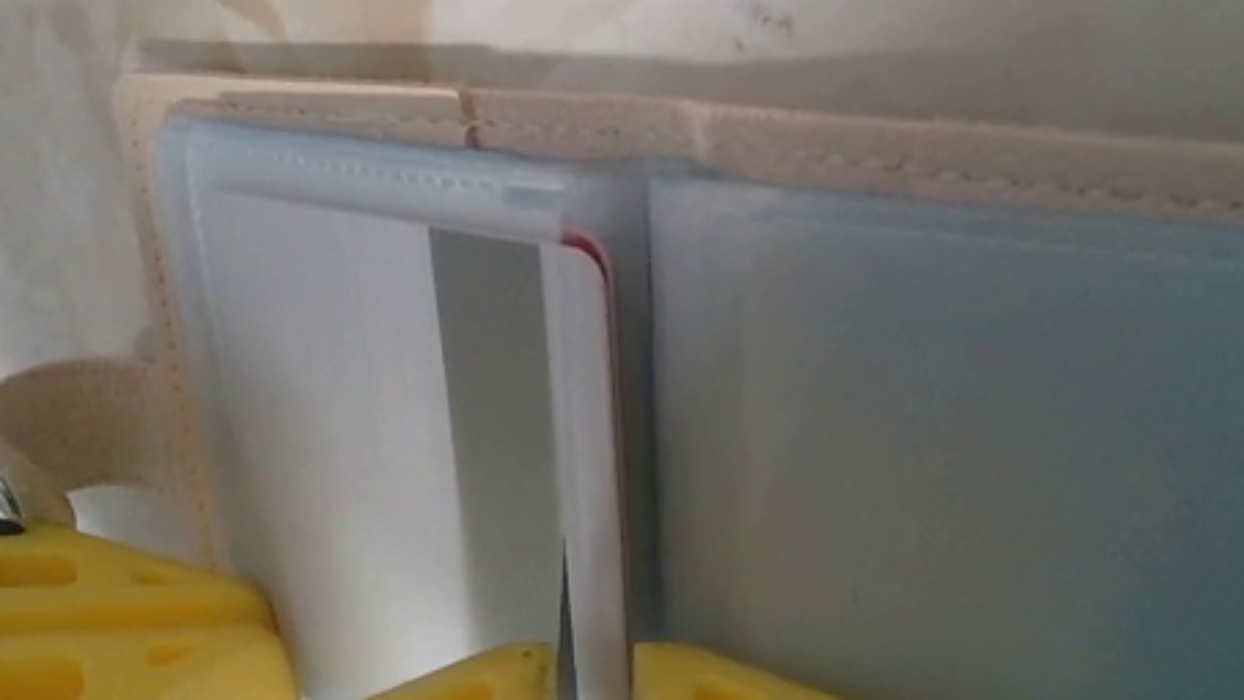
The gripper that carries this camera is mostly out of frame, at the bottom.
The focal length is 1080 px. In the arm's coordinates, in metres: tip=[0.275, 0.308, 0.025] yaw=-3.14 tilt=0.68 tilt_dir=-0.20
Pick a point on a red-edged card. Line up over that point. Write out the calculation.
Red-edged card: pixel (597, 256)
Where the gripper would land: (633, 663)
Gap right in the image ≈ -0.005 m
Gap up in the image ≈ 0.037 m
Image right, in the arm's axes = (cos(yaw), sin(yaw)) = (cos(-3.14), sin(-3.14)) = (-1.000, -0.002)
Image up, in the arm's axes = (-sin(yaw), cos(yaw)) = (0.002, -1.000)
Move = gap right × image right + gap up × image up = -0.005 × (-1.000, -0.002) + 0.037 × (0.002, -1.000) = (0.005, -0.037) m
New position = tip + move = (0.275, 0.308) + (0.005, -0.037) = (0.280, 0.271) m
Length of the move = √(0.005² + (-0.037)²) = 0.037 m
Lined up before moving (within 0.02 m)? 0.037 ≥ 0.02, so no
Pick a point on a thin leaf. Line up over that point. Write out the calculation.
Thin leaf: pixel (586, 495)
Where the gripper would land: (633, 663)
Gap right in the image ≈ -0.005 m
Gap up in the image ≈ 0.015 m
Image right, in the arm's axes = (cos(yaw), sin(yaw)) = (cos(-3.14), sin(-3.14)) = (-1.000, -0.002)
Image up, in the arm's axes = (-sin(yaw), cos(yaw)) = (0.002, -1.000)
Move = gap right × image right + gap up × image up = -0.005 × (-1.000, -0.002) + 0.015 × (0.002, -1.000) = (0.005, -0.015) m
New position = tip + move = (0.275, 0.308) + (0.005, -0.015) = (0.280, 0.293) m
Length of the move = √(0.005² + (-0.015)²) = 0.016 m
Lined up before moving (within 0.02 m)? 0.016 < 0.02, so yes
